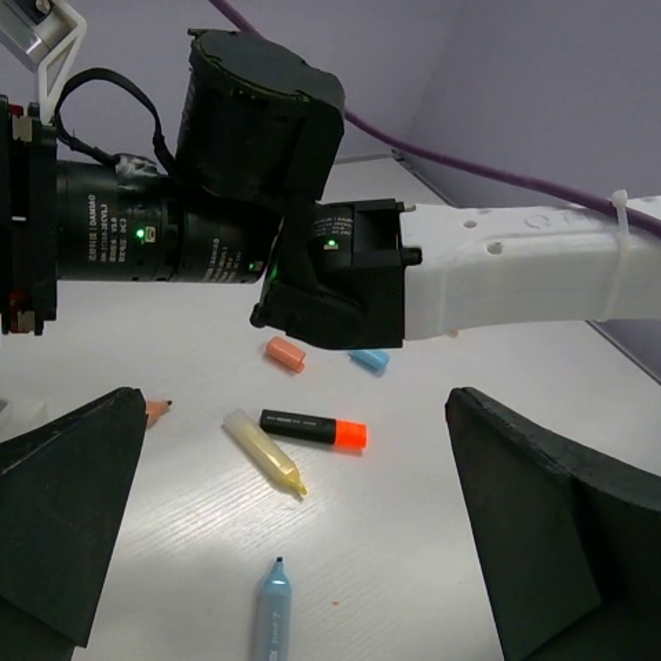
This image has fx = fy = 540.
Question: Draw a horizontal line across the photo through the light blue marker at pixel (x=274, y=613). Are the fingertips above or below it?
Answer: Above

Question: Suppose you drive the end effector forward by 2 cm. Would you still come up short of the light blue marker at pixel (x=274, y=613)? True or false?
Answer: False

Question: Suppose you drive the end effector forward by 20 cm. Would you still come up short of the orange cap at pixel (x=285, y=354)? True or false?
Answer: True

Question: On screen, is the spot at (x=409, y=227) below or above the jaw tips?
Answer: Above

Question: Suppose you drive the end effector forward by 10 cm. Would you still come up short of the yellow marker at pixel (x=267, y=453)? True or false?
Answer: True

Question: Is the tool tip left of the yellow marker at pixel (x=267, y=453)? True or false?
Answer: False

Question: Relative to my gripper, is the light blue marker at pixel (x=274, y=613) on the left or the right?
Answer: Left

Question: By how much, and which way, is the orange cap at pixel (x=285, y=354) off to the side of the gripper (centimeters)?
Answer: Left 2.4 cm

